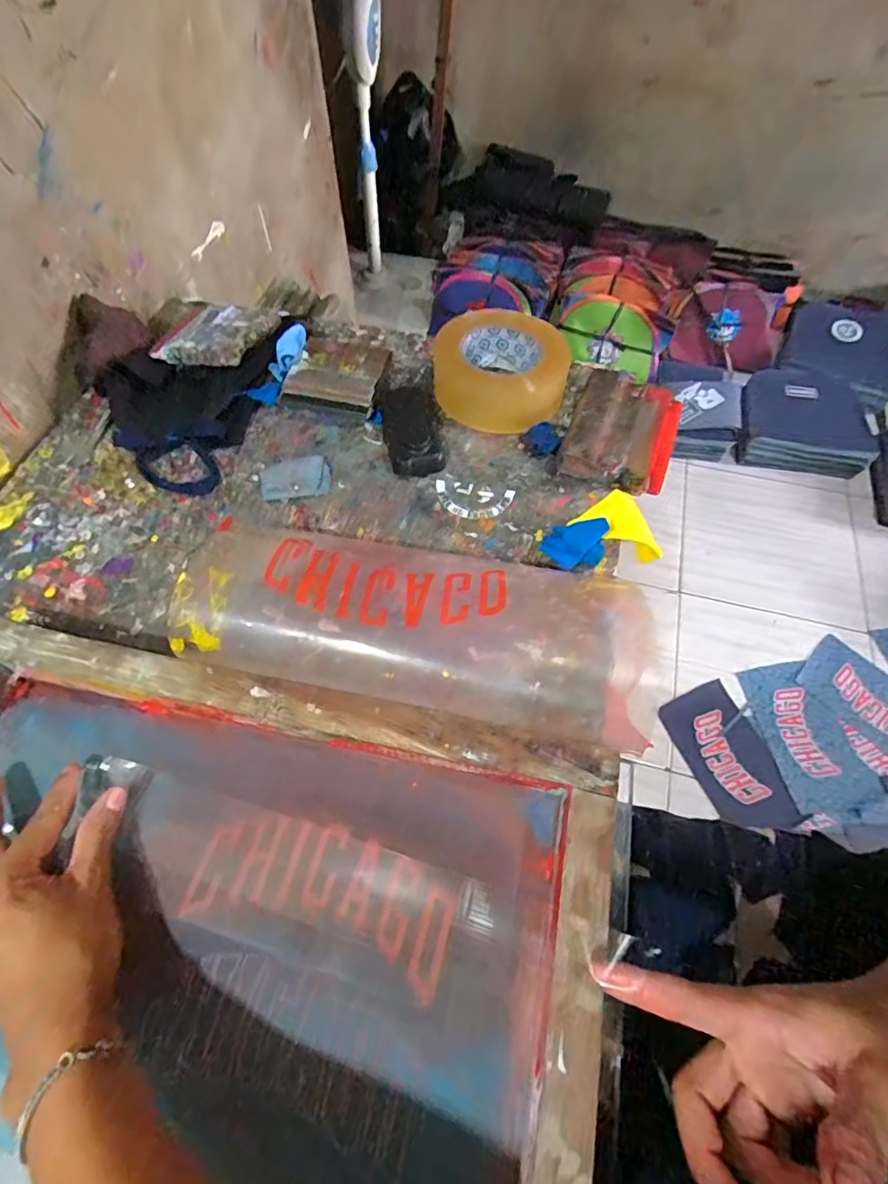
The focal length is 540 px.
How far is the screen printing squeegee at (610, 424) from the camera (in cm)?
52.2
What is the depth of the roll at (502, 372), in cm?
53.7
